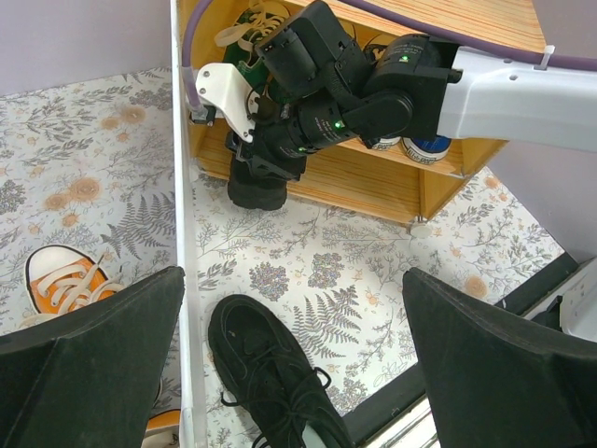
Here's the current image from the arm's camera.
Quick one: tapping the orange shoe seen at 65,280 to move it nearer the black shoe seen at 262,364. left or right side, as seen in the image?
left
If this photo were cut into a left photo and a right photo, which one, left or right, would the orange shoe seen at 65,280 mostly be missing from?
right
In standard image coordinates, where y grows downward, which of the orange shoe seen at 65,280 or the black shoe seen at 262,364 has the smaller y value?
the orange shoe
